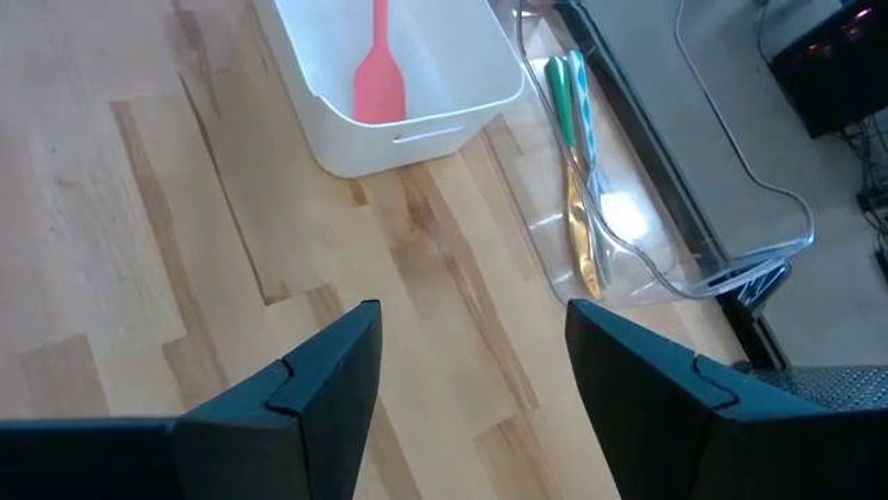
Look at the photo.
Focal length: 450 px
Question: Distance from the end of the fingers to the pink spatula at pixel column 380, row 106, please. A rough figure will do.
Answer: 26 centimetres

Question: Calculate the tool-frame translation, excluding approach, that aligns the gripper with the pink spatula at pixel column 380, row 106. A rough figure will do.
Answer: 6 centimetres left, 4 centimetres up

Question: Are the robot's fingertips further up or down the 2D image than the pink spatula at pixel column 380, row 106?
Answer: down

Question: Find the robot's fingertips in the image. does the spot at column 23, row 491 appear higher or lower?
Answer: lower

